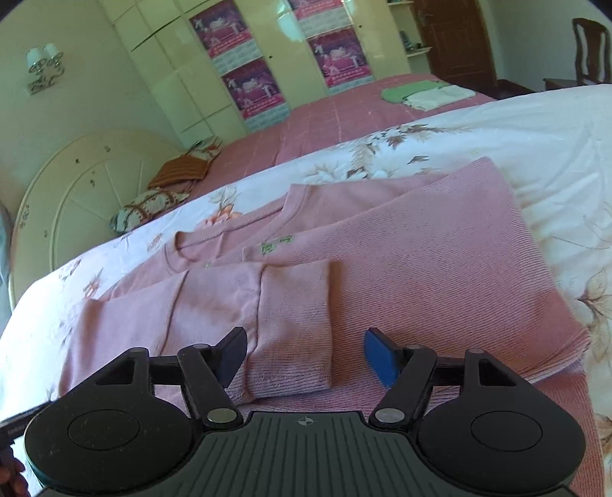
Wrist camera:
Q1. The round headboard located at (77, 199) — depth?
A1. 107.0 cm

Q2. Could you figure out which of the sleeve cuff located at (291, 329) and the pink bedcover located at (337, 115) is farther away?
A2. the pink bedcover

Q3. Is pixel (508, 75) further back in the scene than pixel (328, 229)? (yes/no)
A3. yes

